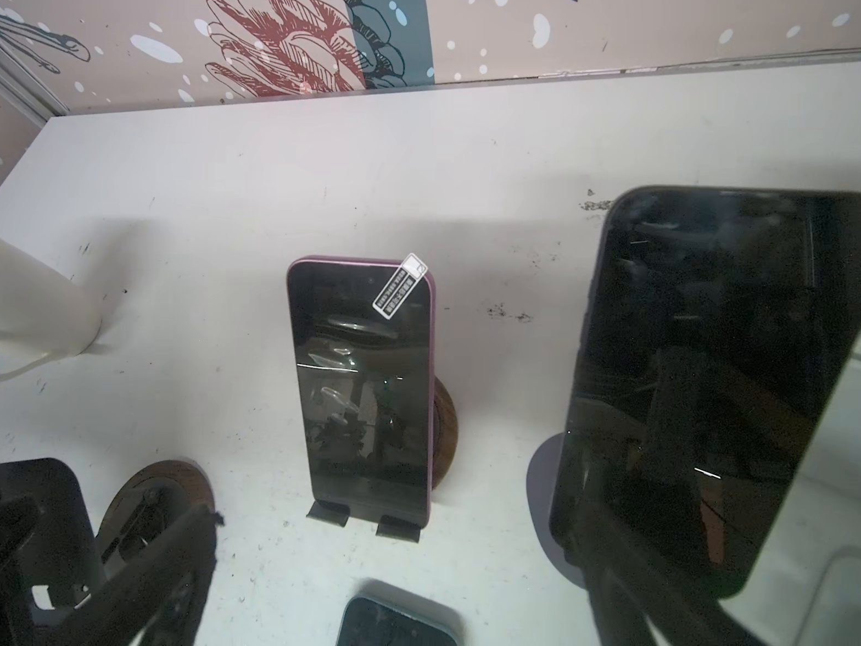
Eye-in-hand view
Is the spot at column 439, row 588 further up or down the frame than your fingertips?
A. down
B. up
A
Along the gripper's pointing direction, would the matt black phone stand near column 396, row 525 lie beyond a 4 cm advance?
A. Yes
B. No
A
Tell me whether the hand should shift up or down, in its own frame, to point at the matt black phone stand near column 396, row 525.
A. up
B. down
B
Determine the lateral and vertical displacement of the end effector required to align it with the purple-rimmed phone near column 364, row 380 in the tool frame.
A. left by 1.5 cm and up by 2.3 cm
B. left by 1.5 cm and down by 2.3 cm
B
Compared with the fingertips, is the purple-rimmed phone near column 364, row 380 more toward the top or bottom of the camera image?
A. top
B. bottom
A
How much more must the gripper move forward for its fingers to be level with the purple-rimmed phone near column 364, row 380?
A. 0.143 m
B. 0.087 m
B
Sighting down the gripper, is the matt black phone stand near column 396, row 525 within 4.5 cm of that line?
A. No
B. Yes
A
